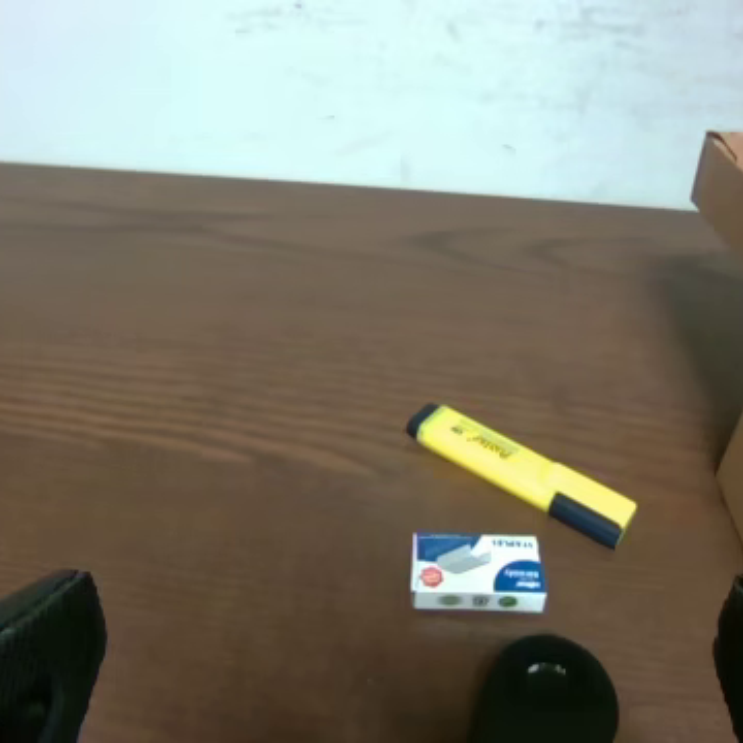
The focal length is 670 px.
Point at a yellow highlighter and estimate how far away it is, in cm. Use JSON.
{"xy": [576, 502], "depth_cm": 30.1}
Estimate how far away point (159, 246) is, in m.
0.51
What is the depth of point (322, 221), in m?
0.55
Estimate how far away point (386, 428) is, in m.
0.36
